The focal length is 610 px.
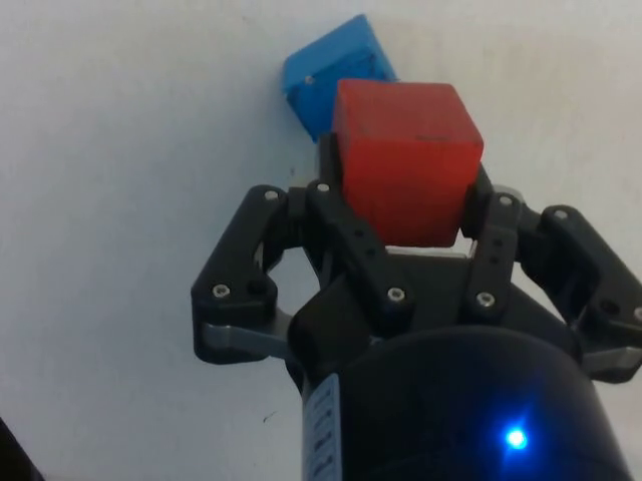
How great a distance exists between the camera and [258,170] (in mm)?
392

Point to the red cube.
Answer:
[406, 159]

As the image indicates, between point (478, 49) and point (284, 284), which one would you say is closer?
point (478, 49)

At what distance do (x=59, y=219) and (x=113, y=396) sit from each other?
0.18 m

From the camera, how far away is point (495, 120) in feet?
1.22

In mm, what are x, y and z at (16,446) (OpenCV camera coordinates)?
(-276, 176, 554)

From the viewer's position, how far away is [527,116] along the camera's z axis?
370mm

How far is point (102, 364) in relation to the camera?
0.49m

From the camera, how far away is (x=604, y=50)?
347mm

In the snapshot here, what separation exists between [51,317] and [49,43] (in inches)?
8.34

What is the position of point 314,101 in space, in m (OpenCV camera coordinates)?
(-0.004, -0.077, 0.312)

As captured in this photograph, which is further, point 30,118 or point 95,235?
point 95,235

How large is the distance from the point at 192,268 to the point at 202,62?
150 mm

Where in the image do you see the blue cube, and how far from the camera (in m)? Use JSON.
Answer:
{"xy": [323, 79], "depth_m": 0.307}

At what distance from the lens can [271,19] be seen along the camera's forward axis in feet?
1.11

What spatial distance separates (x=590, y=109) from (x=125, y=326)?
35.7 cm

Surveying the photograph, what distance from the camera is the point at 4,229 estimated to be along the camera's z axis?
1.371ft

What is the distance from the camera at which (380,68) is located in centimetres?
30.3

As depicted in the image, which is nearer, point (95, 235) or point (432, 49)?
point (432, 49)
